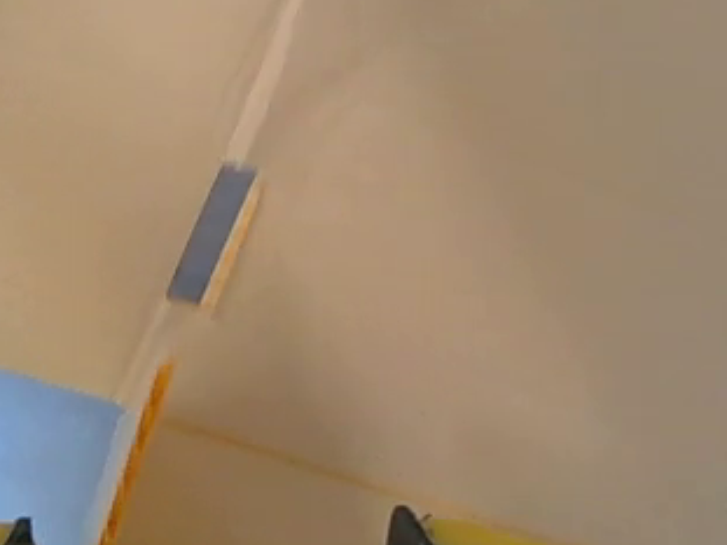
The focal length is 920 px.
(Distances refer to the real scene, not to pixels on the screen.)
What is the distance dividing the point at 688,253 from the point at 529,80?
0.04 m

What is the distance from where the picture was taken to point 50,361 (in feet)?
0.42

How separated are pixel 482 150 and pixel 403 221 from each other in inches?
0.55

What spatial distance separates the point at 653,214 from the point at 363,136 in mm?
44

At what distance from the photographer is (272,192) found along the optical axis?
0.401 feet

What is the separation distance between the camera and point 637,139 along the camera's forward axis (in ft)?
0.44

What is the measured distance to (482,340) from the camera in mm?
133

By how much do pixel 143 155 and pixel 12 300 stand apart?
28mm

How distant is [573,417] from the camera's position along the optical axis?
0.462 ft

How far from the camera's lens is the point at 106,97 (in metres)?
0.12

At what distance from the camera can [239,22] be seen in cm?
11.6

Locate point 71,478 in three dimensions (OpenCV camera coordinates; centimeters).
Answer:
(-4.5, 3.2, 13.7)

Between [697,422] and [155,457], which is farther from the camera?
[697,422]

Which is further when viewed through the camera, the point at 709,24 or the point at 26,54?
the point at 709,24

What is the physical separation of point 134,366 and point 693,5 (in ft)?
0.30

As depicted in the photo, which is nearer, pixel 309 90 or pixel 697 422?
pixel 309 90

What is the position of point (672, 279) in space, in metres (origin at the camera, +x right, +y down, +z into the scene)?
(0.043, 0.001, 0.141)

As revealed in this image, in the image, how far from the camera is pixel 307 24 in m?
0.12

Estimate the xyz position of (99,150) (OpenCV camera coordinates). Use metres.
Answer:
(-0.035, -0.016, 0.117)

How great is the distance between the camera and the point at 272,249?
0.407 ft

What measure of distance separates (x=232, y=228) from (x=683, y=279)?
66mm
